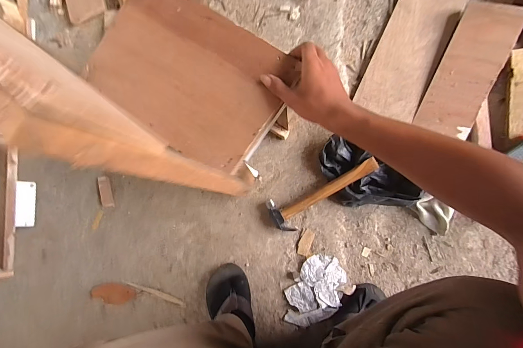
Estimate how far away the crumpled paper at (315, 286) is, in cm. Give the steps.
Edge pixels: (313, 255), (313, 323)
Physical size across the view ~ 15.8 cm
Size in pixels = 323 - 255 = 68 px
Focal length ~ 270 px
Depth = focal length * physical size / size in pixels = 270 * 15.8 / 68 = 62.7 cm
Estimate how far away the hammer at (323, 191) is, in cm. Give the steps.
Edge pixels: (269, 213), (378, 167)
Physical size across the view ~ 26.4 cm
Size in pixels = sqrt((378 - 269)**2 + (213 - 167)**2) = 118 px
Depth = focal length * physical size / size in pixels = 270 * 26.4 / 118 = 60.4 cm
